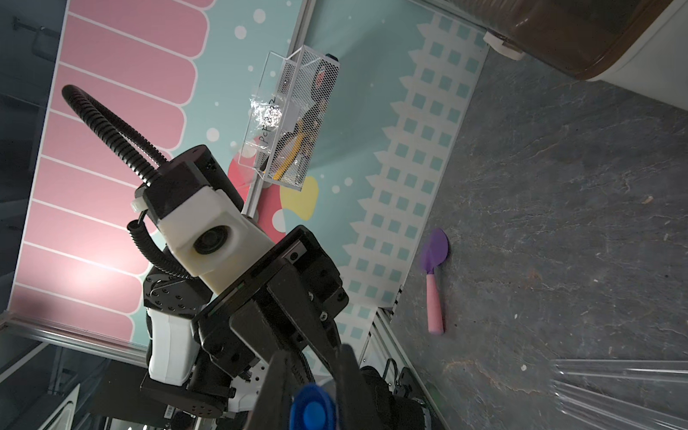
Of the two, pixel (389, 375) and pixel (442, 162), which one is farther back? I'd go with pixel (442, 162).
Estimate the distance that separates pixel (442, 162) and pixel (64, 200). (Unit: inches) That's roughly 36.9 inches.
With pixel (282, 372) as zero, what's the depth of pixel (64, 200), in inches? That's about 20.9 inches.
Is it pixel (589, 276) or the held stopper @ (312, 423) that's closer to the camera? Closer: the held stopper @ (312, 423)
